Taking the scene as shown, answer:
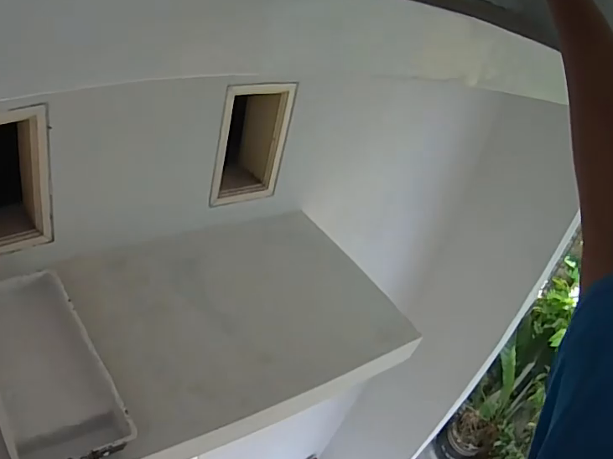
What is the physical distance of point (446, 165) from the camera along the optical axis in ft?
4.642

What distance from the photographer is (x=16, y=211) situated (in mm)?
758

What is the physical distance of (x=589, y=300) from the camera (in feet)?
0.936

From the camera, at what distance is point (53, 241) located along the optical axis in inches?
30.55

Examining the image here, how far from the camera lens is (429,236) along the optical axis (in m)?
1.573

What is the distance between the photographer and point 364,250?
4.432 ft

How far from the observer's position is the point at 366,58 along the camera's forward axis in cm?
47.7
